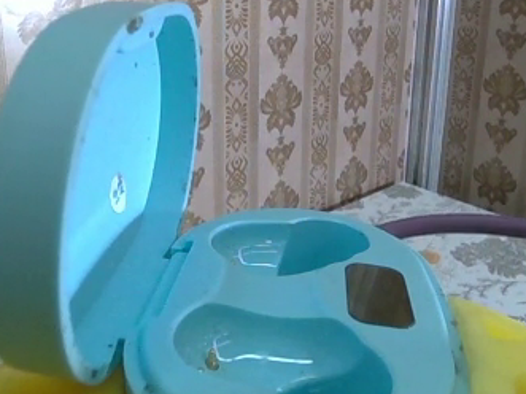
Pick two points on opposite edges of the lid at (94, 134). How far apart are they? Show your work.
Physical span ≈ 3.8 cm
Edges: (49, 373), (120, 3)
Span in the image = √((120 - 49)² + (373 - 3)²) = 377 px
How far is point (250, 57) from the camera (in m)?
0.705
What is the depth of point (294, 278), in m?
0.083
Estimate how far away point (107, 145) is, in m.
0.081
